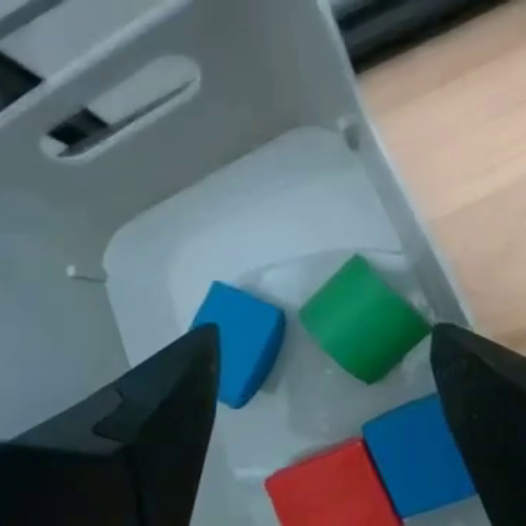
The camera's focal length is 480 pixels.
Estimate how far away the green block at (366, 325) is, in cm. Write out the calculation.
Real span ≈ 3.6 cm
Edge pixels: (324, 283), (400, 359)
Span in pixels = √((400 - 324)² + (359 - 283)²) = 107 px
Depth = focal length × real span / span in pixels = 480 × 3.6 / 107 = 16.1 cm
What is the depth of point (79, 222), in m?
0.195
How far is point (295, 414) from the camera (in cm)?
18.0
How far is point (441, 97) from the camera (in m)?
0.180
